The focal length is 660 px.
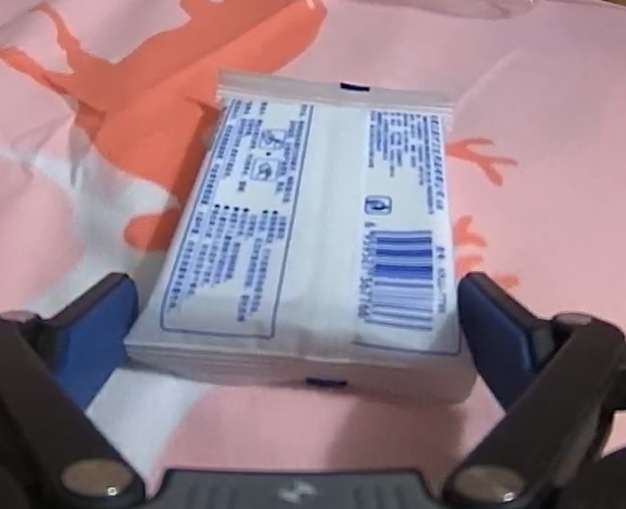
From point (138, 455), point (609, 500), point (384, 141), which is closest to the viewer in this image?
point (609, 500)

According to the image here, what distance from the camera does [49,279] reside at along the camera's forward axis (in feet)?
0.537

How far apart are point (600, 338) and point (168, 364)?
0.092 metres

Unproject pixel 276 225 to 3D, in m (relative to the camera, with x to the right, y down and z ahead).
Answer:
(-0.009, -0.007, 0.162)

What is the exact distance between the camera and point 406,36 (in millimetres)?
265

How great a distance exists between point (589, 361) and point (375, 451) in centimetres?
6.5

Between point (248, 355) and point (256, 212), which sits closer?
point (248, 355)

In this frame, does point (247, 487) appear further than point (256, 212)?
No

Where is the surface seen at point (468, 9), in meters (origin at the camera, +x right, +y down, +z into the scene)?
(0.074, -0.112, 0.286)

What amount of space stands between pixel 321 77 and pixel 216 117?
0.161 ft

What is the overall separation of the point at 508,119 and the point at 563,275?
75 millimetres

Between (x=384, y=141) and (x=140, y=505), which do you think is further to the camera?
(x=384, y=141)

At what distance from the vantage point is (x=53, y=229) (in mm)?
174

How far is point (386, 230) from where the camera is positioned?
0.163m

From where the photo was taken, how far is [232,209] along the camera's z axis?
16.6 centimetres

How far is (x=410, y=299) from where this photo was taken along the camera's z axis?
0.148 metres

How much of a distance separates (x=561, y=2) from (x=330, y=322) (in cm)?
23.5

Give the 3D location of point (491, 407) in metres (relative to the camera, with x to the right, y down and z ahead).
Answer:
(0.040, 0.036, 0.144)

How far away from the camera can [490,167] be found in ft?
0.669

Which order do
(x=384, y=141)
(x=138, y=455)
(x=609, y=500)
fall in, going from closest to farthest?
(x=609, y=500) < (x=138, y=455) < (x=384, y=141)

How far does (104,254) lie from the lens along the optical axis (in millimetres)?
169

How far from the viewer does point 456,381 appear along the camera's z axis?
0.459 feet

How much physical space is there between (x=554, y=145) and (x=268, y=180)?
0.104 metres
